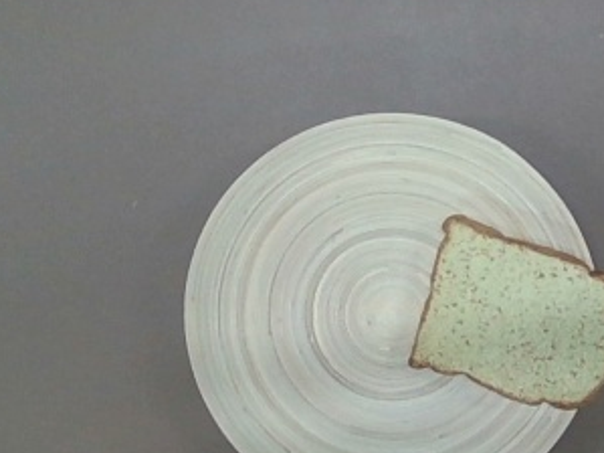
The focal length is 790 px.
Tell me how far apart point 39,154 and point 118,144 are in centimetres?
6.1

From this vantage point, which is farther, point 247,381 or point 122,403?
point 122,403

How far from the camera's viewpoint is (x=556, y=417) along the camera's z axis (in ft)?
1.781

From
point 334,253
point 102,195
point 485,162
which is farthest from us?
point 102,195

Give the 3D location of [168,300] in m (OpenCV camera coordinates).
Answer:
(-0.101, 0.057, 0.630)

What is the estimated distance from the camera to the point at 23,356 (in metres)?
0.653

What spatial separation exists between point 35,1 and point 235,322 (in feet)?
0.928

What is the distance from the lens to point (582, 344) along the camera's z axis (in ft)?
1.689

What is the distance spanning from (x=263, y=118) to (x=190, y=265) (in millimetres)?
123

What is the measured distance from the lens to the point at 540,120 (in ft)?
1.855

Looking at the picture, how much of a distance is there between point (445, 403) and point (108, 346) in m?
0.266

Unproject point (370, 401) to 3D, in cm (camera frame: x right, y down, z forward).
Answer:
(5.3, 13.4, 59.6)

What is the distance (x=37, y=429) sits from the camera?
0.656 meters

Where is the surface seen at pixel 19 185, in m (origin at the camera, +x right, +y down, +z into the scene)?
(-0.212, -0.031, 0.641)

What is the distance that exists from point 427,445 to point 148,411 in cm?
22.1

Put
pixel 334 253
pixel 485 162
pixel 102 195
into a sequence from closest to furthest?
pixel 485 162 → pixel 334 253 → pixel 102 195

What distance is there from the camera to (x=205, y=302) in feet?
1.938

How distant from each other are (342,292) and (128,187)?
0.182 m

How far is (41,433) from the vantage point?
65.6cm

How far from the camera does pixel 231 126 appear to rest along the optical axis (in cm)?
60.9

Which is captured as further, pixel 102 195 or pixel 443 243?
pixel 102 195

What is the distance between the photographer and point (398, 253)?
0.584 metres

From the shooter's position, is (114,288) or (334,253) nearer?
(334,253)
